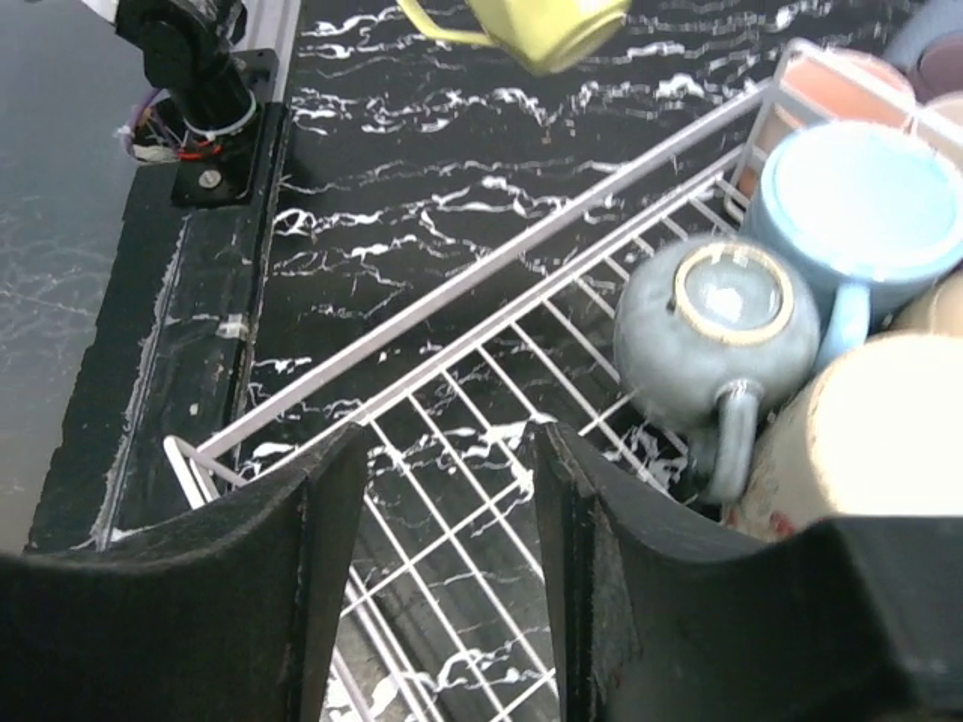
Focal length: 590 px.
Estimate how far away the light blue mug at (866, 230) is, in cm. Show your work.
Actual span ≈ 10.3 cm
Edges: (813, 128), (905, 304)
Span in the image = √((905 − 813)² + (304 − 128)²) = 199 px
Depth = focal length × actual span ÷ span in the image = 590 × 10.3 ÷ 199 = 30.5 cm
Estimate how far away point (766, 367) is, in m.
0.258
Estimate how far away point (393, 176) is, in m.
0.500
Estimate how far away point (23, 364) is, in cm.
44.5
